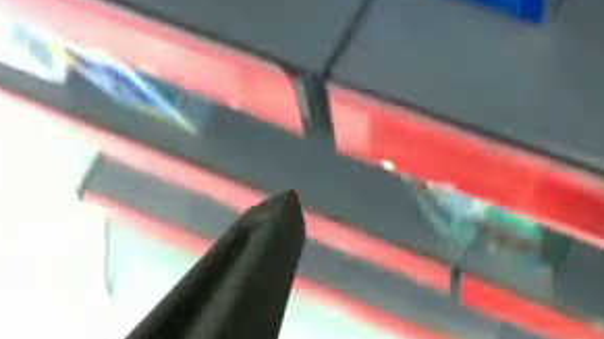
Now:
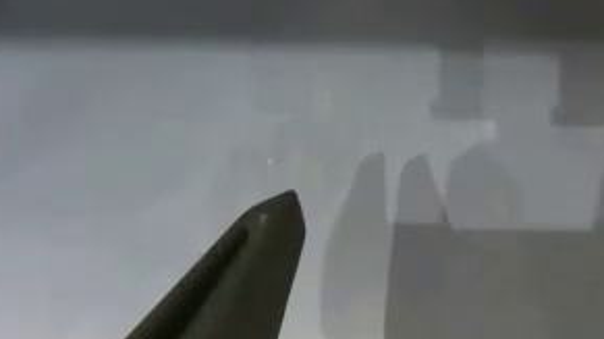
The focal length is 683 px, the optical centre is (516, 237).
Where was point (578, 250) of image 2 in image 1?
out of view
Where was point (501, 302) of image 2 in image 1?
out of view
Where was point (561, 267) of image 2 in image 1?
out of view
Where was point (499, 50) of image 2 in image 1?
out of view
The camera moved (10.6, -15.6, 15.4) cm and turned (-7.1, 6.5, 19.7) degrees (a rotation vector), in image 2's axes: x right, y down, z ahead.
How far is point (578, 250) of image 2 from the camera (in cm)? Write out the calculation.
Same point in image 1: out of view, so can't triangulate
Depth by eye ~ 18.8 cm
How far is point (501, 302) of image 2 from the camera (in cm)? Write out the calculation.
Same point in image 1: out of view, so can't triangulate
Depth by eye ~ 18.7 cm
